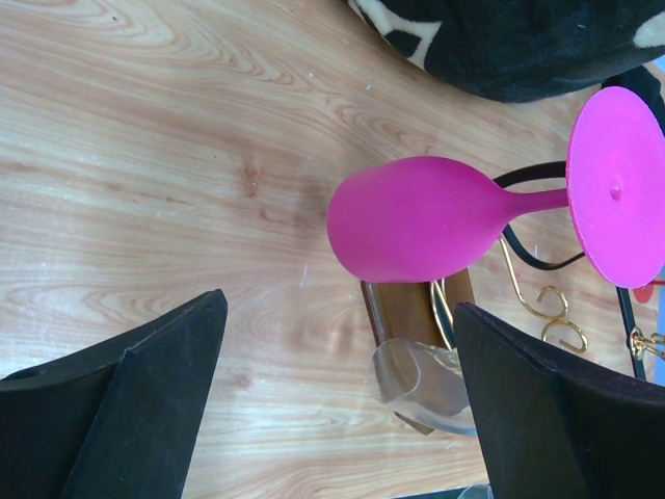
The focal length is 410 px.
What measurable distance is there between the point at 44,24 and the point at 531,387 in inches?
13.95

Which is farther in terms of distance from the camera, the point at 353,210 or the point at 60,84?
the point at 60,84

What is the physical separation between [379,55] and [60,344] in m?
0.380

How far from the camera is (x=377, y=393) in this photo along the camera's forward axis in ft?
1.318

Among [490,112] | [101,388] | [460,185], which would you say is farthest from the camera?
[490,112]

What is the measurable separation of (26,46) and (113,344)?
28.2cm

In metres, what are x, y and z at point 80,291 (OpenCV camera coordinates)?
(-0.180, 0.027, 0.281)

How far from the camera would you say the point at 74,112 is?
280mm

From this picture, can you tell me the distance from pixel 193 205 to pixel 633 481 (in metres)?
0.313

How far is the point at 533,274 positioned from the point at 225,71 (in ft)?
1.472

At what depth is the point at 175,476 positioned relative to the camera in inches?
4.23

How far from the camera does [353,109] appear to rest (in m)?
0.399

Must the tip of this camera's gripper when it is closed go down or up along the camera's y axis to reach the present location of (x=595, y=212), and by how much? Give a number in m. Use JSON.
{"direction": "up", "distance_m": 0.033}

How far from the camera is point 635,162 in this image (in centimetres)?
15.7

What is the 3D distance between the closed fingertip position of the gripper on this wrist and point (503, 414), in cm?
6.8

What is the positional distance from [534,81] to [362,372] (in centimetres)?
31.4

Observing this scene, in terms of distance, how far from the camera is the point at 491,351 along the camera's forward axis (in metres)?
0.110

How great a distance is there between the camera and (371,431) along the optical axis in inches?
15.91

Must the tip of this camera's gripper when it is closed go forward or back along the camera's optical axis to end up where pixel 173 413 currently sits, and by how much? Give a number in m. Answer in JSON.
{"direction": "back", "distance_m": 0.044}

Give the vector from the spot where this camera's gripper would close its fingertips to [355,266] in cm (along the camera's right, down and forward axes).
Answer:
(1.2, -1.0, 11.7)

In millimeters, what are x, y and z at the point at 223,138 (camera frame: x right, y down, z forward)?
(-95, -94, 333)

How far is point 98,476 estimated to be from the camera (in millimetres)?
76

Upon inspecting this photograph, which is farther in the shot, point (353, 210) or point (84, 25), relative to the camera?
point (84, 25)

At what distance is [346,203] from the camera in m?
0.257

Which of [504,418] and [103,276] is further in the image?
[103,276]

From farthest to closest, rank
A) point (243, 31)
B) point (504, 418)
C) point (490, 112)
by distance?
point (490, 112), point (243, 31), point (504, 418)

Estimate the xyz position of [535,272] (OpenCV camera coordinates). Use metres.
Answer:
(0.265, 0.027, 0.544)
